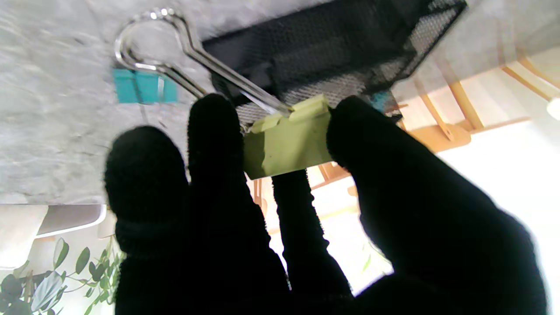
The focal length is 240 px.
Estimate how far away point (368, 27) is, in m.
0.21
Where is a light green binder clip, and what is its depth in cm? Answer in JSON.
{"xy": [288, 142], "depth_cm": 11.0}
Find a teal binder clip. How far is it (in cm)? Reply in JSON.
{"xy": [145, 85], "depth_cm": 20.8}
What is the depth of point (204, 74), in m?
0.23
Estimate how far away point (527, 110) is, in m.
0.39
